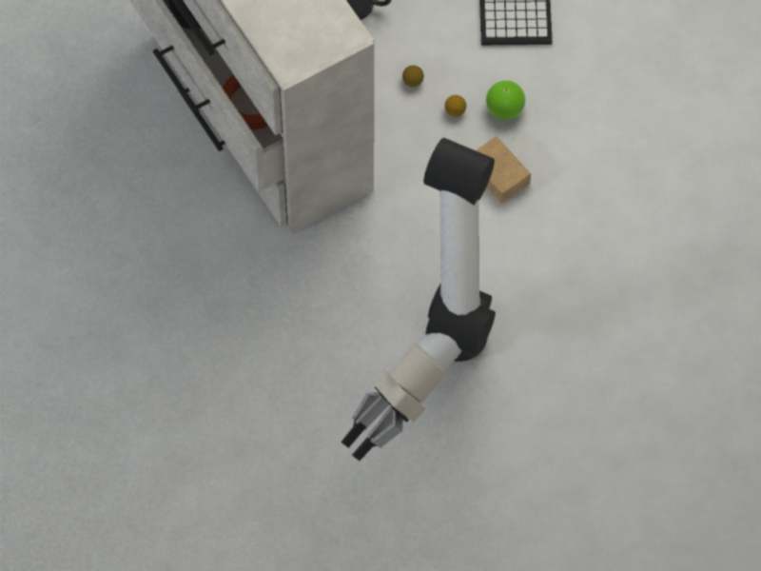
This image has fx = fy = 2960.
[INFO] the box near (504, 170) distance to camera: 525 cm
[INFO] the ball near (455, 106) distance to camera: 531 cm
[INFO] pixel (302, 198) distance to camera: 515 cm
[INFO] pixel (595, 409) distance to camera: 509 cm
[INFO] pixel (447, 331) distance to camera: 460 cm
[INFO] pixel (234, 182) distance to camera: 529 cm
